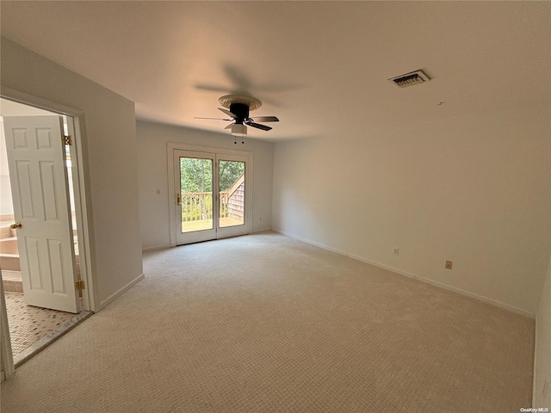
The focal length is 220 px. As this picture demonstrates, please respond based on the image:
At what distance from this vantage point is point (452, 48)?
4.63 ft

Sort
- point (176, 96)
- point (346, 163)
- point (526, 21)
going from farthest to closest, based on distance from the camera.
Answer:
point (346, 163) > point (176, 96) > point (526, 21)

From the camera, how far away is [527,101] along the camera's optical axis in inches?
88.0

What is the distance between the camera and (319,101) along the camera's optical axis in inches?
98.6

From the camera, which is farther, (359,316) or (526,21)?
(359,316)

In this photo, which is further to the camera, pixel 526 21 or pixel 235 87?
pixel 235 87

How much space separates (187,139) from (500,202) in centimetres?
483

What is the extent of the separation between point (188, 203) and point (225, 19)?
3873 mm

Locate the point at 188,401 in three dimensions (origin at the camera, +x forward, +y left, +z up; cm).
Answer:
(144, 56, -126)

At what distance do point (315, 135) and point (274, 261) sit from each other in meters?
2.63

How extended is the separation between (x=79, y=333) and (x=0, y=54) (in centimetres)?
222

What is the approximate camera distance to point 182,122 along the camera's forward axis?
12.4 feet

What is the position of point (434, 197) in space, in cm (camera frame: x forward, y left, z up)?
(308, -220, 13)

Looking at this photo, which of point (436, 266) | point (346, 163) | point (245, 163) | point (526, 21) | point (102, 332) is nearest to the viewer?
point (526, 21)

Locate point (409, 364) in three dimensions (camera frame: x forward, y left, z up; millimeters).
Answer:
(1770, -1067, -1259)

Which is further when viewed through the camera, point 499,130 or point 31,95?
point 499,130

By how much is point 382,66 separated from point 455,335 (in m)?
2.49

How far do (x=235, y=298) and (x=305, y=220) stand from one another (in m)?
2.80

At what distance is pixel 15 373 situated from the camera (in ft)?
5.22

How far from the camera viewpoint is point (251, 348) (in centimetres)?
189

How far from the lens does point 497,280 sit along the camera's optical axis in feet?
8.64

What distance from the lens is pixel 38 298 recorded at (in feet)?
7.73

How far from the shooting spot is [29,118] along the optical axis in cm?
209
